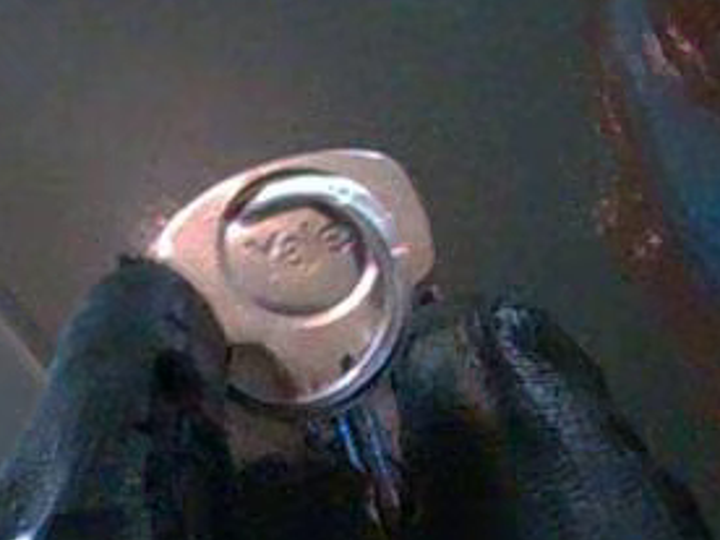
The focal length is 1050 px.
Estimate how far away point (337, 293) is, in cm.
10.5
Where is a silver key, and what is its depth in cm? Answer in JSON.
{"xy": [309, 249], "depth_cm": 10.5}
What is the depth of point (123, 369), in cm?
7.7
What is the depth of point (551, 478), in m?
0.069
